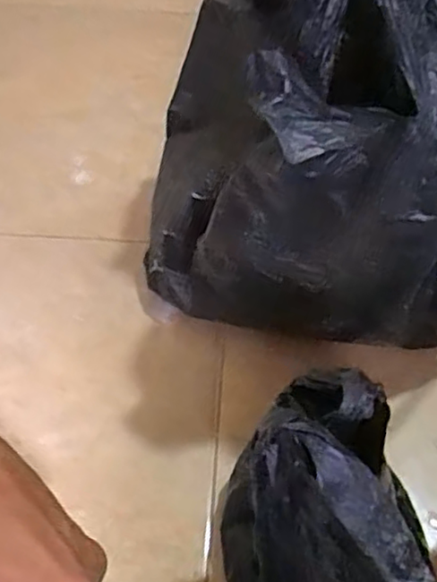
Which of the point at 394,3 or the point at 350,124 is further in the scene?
the point at 350,124

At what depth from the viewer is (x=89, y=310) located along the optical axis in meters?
0.583

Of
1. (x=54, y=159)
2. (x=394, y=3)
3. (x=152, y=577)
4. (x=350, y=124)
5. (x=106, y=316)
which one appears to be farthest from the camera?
(x=54, y=159)

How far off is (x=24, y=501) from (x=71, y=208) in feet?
1.360

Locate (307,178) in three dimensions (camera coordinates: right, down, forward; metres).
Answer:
(0.049, -0.062, 0.360)

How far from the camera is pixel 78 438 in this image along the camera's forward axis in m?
0.515

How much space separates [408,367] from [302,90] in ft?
0.930

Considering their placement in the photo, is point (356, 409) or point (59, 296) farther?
point (59, 296)

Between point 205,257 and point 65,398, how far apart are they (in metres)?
0.168

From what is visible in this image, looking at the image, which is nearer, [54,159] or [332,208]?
[332,208]

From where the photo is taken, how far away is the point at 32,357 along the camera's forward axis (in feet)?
1.815

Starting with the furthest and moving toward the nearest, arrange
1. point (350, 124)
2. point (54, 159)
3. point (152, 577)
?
point (54, 159)
point (152, 577)
point (350, 124)

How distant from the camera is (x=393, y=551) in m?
0.337

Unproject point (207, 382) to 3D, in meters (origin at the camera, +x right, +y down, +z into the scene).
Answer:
(-0.009, 0.073, 0.536)

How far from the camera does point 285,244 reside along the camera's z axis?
1.354 ft

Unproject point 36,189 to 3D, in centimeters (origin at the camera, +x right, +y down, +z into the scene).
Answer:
(-18.8, -10.6, 68.1)

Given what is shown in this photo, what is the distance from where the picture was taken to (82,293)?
592mm

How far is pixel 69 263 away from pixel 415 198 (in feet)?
1.129

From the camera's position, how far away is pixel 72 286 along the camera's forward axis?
0.596 meters

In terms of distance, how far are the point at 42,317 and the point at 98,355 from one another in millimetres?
64

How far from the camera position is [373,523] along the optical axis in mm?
326

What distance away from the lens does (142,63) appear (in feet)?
2.647

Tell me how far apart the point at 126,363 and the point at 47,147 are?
29.9cm
